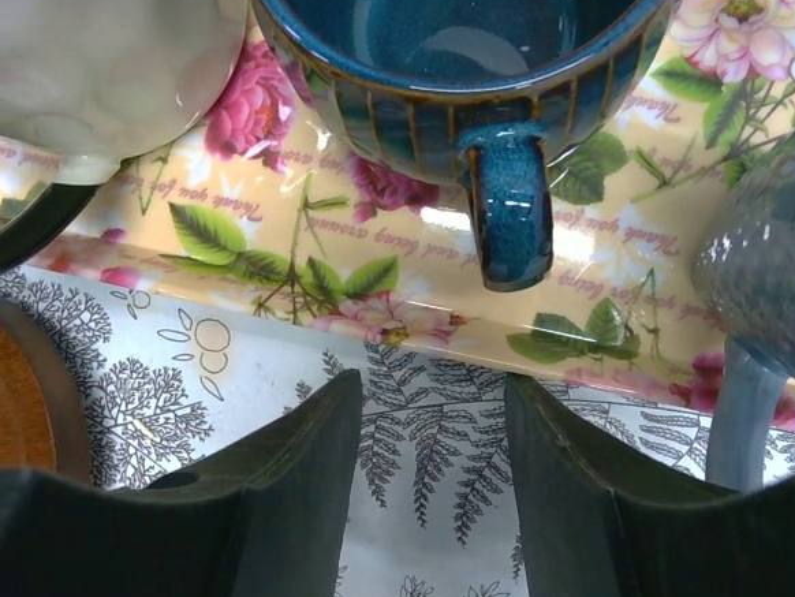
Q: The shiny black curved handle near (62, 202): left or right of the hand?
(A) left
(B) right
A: (A)
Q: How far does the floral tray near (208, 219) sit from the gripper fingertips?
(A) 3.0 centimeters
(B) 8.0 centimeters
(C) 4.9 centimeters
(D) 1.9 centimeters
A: (B)
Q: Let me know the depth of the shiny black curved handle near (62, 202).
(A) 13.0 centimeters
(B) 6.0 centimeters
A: (A)
